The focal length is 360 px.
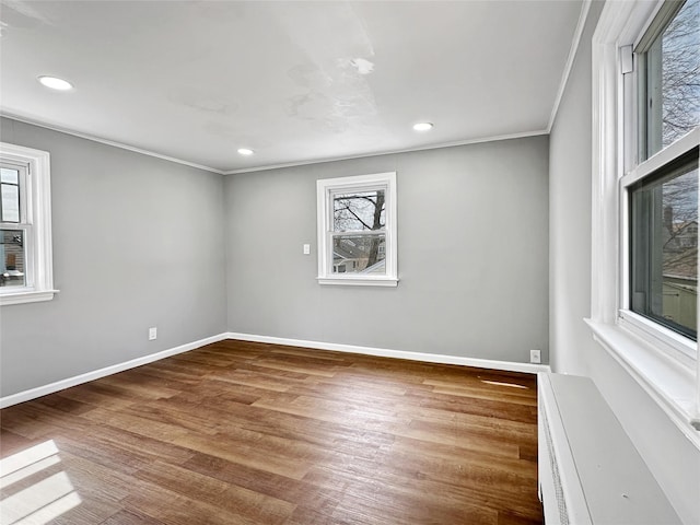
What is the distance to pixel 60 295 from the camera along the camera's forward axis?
3244 mm

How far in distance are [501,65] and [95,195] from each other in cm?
372

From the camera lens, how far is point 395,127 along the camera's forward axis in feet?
10.6

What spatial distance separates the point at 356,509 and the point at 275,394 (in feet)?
5.11

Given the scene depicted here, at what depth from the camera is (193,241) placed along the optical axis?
457cm

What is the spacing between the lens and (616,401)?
3.96 ft

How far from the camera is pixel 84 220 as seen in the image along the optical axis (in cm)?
341

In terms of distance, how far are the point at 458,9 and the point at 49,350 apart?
4046mm

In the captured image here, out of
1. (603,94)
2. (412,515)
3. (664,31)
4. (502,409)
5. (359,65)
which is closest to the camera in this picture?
(664,31)

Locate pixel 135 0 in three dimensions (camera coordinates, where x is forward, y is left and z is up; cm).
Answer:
(161, 97, 118)

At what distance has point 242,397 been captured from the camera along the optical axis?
305 cm

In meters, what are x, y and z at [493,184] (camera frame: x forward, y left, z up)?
(3.60, -1.46, 0.79)

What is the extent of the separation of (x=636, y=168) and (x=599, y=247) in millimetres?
331

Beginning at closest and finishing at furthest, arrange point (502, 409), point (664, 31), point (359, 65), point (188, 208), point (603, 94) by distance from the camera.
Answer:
point (664, 31) < point (603, 94) < point (359, 65) < point (502, 409) < point (188, 208)

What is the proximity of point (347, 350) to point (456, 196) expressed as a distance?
2195 millimetres

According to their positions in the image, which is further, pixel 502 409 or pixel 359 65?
pixel 502 409

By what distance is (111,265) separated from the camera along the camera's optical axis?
12.0 feet

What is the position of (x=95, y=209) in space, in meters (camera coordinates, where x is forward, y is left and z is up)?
(3.50, 2.50, 0.52)

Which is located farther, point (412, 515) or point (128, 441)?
point (128, 441)

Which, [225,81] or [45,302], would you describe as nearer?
[225,81]

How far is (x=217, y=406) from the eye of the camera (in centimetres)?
288

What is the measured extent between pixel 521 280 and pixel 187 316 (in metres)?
3.93

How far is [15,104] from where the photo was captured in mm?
2678
